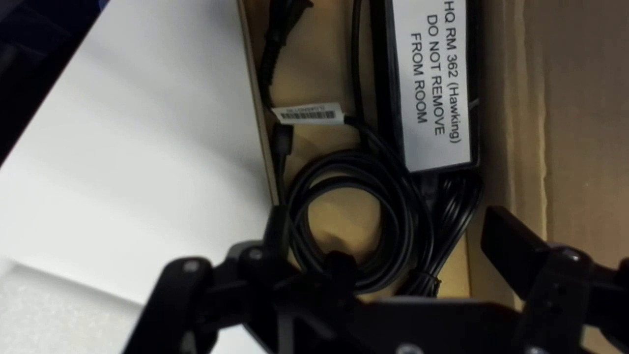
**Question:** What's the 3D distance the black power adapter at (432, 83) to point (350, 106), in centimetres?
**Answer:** The Euclidean distance from the black power adapter at (432, 83) to point (350, 106) measures 4.5cm.

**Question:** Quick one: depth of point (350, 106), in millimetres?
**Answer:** In this image, the depth of point (350, 106) is roughly 204mm.

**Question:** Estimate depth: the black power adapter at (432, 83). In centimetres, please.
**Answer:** The black power adapter at (432, 83) appears at a camera distance of 18.4cm.

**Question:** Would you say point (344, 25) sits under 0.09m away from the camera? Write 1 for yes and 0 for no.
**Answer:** 0

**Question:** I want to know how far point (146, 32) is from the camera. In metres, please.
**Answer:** Looking through the camera, point (146, 32) is about 0.186m away.

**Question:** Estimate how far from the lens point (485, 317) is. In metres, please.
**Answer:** The camera is separated from point (485, 317) by 0.090m.

